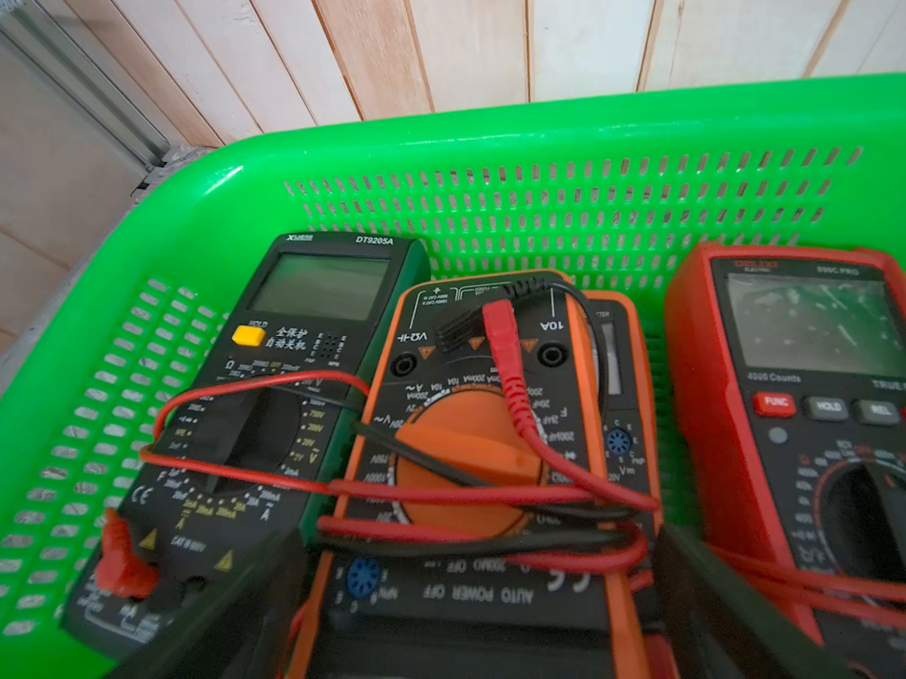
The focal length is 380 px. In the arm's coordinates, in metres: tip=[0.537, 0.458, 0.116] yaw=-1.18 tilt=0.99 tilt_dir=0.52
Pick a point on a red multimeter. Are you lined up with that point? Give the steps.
Red multimeter: pixel (829, 411)
Where the gripper would land if lowered straight down: (484, 551)
Offset right in the image ≈ 0.106 m
Offset up in the image ≈ 0.037 m
Image right, in the arm's axes = (cos(yaw), sin(yaw)) = (cos(-1.18), sin(-1.18)) = (0.381, -0.925)
Image up, in the arm's axes = (-sin(yaw), cos(yaw)) = (0.925, 0.381)
Move = offset right × image right + offset up × image up = 0.106 × (0.381, -0.925) + 0.037 × (0.925, 0.381) = (0.075, -0.084) m
Target = tip + move = (0.537, 0.458) + (0.075, -0.084) = (0.612, 0.374) m
Distance to move = √(0.075² + (-0.084)²) = 0.113 m
Lined up (within 0.02 m)? 0.113 ≥ 0.02, so no
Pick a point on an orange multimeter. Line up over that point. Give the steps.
Orange multimeter: pixel (478, 446)
Where the gripper would land if lowered straight down: (484, 551)
Offset right in the image ≈ -0.001 m
Offset up in the image ≈ 0.023 m
Image right, in the arm's axes = (cos(yaw), sin(yaw)) = (cos(-1.18), sin(-1.18)) = (0.381, -0.925)
Image up, in the arm's axes = (-sin(yaw), cos(yaw)) = (0.925, 0.381)
Move = offset right × image right + offset up × image up = -0.001 × (0.381, -0.925) + 0.023 × (0.925, 0.381) = (0.021, 0.010) m
Target = tip + move = (0.537, 0.458) + (0.021, 0.010) = (0.558, 0.468) m
Distance to move = √(0.021² + 0.010²) = 0.023 m
Already lined up (within 0.02 m)? 0.023 ≥ 0.02, so no
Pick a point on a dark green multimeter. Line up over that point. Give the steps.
Dark green multimeter: pixel (268, 421)
Where the gripper would land if lowered straight down: (484, 551)
Offset right in the image ≈ -0.084 m
Offset up in the image ≈ 0.040 m
Image right, in the arm's axes = (cos(yaw), sin(yaw)) = (cos(-1.18), sin(-1.18)) = (0.381, -0.925)
Image up, in the arm's axes = (-sin(yaw), cos(yaw)) = (0.925, 0.381)
Move = offset right × image right + offset up × image up = -0.084 × (0.381, -0.925) + 0.040 × (0.925, 0.381) = (0.005, 0.093) m
Target = tip + move = (0.537, 0.458) + (0.005, 0.093) = (0.542, 0.551) m
Distance to move = √(0.005² + 0.093²) = 0.093 m
Already lined up (within 0.02 m)? 0.093 ≥ 0.02, so no
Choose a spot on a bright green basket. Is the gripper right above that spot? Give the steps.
Bright green basket: pixel (548, 117)
Where the gripper would land if lowered straight down: (484, 551)
Offset right in the image ≈ 0.028 m
Offset up in the image ≈ 0.143 m
Image right, in the arm's axes = (cos(yaw), sin(yaw)) = (cos(-1.18), sin(-1.18)) = (0.381, -0.925)
Image up, in the arm's axes = (-sin(yaw), cos(yaw)) = (0.925, 0.381)
Move = offset right × image right + offset up × image up = 0.028 × (0.381, -0.925) + 0.143 × (0.925, 0.381) = (0.143, 0.029) m
Target = tip + move = (0.537, 0.458) + (0.143, 0.029) = (0.680, 0.487) m
Distance to move = √(0.143² + 0.029²) = 0.146 m
Lined up (within 0.02 m)? 0.146 ≥ 0.02, so no
